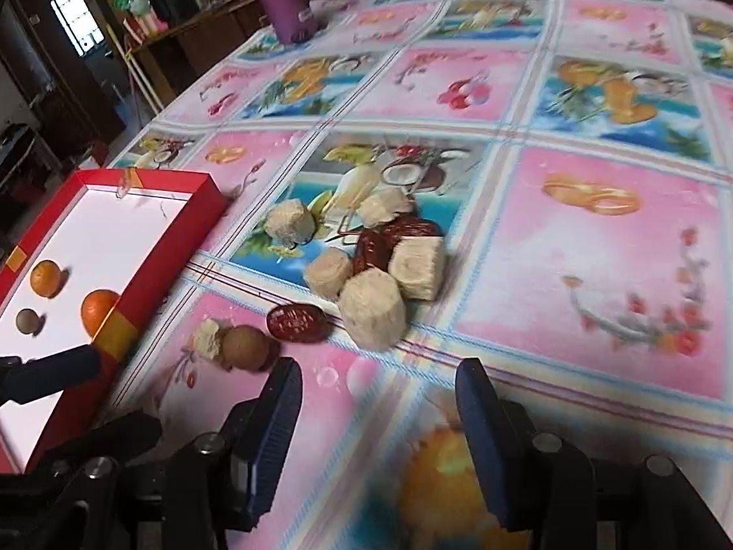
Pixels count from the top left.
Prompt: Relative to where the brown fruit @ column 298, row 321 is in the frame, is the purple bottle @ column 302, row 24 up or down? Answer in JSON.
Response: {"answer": "up"}

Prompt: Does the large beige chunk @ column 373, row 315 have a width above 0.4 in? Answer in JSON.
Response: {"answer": true}

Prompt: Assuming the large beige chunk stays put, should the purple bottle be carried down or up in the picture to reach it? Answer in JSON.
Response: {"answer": "down"}

